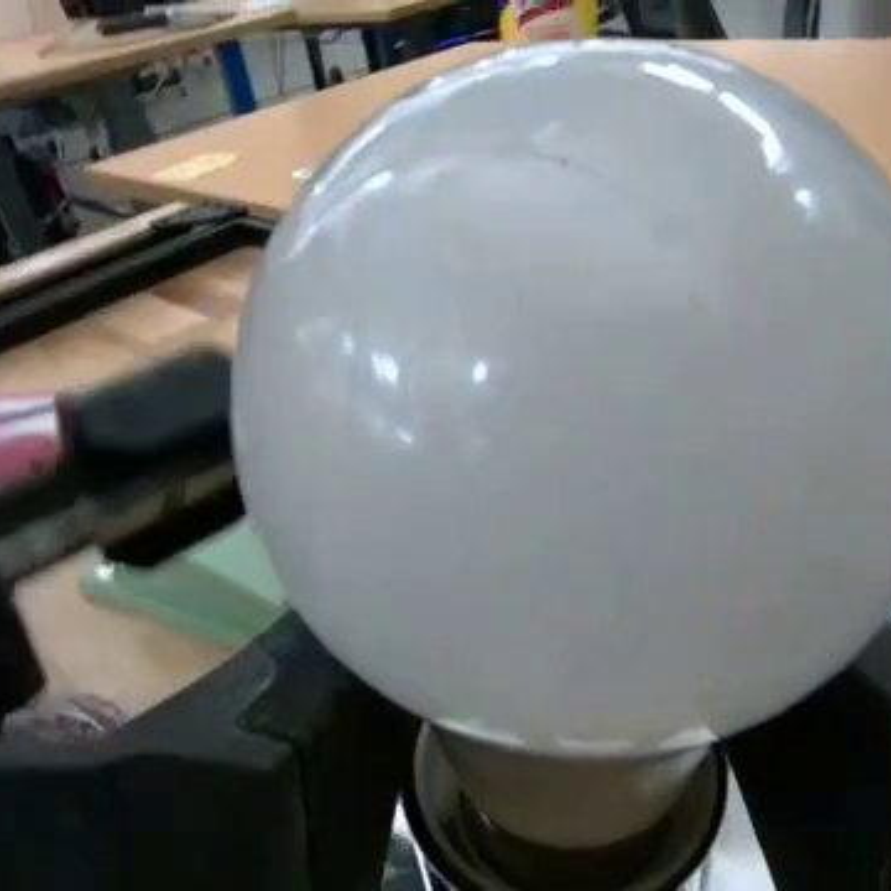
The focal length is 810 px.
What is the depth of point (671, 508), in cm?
5.6
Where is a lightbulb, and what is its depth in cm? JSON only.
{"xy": [595, 394], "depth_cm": 5.6}
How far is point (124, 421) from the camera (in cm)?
14.0
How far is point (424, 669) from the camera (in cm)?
6.2
